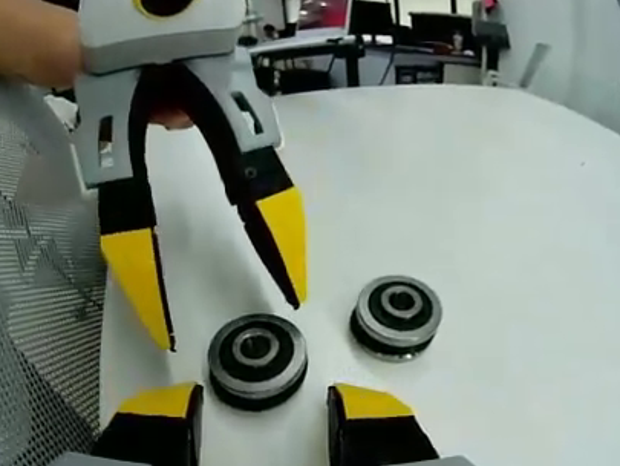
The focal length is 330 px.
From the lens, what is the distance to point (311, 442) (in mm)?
111

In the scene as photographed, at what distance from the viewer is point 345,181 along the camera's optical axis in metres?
0.29

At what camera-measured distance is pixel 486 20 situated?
1.69 m

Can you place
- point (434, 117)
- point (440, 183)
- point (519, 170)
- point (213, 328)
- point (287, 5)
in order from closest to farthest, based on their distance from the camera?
1. point (213, 328)
2. point (440, 183)
3. point (519, 170)
4. point (434, 117)
5. point (287, 5)

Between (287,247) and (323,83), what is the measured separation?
202.2cm

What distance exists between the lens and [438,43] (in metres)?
2.13

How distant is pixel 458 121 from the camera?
1.539 ft

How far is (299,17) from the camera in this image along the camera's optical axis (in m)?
0.80

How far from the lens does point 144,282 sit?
10.8cm

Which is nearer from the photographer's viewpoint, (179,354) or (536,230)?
(179,354)

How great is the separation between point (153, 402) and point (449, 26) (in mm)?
3017

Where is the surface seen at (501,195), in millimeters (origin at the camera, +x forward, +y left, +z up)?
(270, -185, 34)

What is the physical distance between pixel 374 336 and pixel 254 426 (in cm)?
6.4

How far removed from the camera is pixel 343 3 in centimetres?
57.1

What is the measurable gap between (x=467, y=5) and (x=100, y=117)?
3579 mm

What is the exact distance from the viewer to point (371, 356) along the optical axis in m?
0.14

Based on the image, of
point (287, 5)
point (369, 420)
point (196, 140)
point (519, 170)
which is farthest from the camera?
point (287, 5)

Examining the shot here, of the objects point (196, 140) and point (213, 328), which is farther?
point (196, 140)

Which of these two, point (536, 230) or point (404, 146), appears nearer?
point (536, 230)

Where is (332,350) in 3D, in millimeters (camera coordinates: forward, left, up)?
(148, -12, -56)

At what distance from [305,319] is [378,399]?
7.6 centimetres

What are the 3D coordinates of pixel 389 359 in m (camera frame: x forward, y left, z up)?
(0.141, -0.038, -0.059)

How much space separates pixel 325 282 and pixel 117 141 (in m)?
0.13
